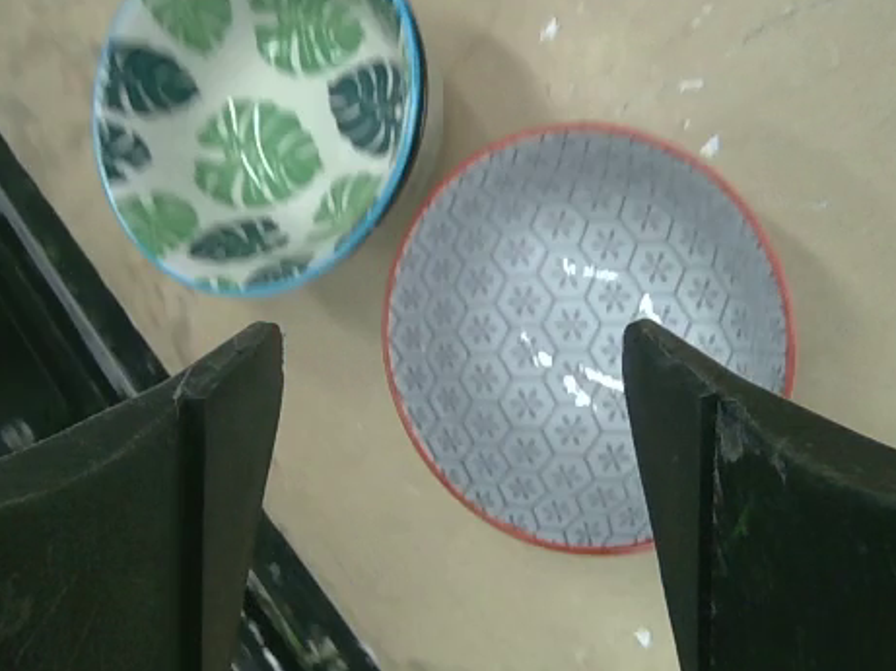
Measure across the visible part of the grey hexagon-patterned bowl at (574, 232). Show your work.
Real size ≈ 11.2 cm
Edges: (441, 480), (716, 176)
Size in pixels = √((716 - 441)² + (480 - 176)²) = 410 px
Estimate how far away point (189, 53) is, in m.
0.28
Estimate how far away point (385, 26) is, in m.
0.26
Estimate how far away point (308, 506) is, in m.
0.32
